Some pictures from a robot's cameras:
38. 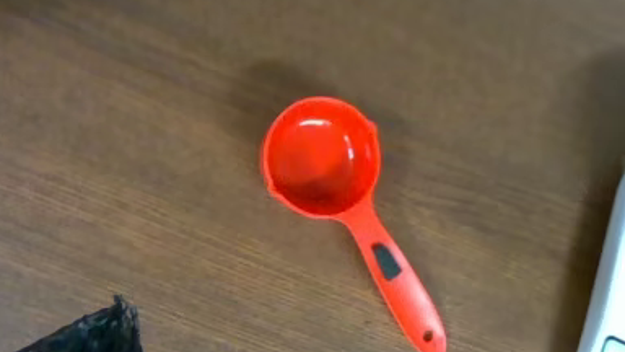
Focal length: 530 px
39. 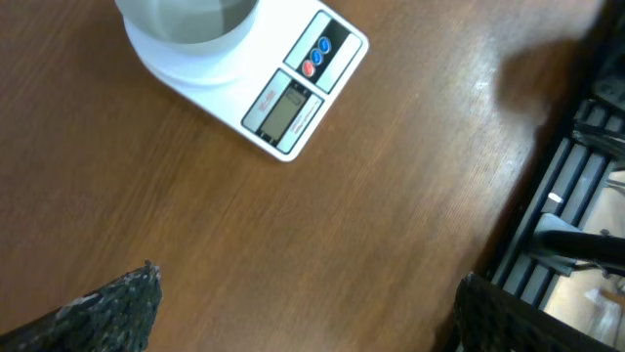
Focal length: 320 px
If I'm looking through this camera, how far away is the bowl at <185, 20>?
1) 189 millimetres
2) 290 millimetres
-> 2
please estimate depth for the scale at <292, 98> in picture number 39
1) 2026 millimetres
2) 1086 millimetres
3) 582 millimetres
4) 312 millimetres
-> 4
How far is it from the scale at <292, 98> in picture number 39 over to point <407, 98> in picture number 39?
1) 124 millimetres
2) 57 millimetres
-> 1
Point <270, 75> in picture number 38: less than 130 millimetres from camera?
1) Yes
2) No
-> 2
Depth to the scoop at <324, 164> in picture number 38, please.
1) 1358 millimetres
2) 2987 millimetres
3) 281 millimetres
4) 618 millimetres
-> 3
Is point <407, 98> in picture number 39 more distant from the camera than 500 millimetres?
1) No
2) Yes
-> 1
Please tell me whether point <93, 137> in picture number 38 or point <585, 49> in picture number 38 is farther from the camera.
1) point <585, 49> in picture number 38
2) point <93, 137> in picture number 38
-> 1
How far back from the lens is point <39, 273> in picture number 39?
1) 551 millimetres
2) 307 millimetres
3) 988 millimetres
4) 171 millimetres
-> 2
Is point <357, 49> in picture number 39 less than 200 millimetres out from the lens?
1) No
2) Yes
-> 1
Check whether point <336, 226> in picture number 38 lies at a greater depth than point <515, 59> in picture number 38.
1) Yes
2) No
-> 2
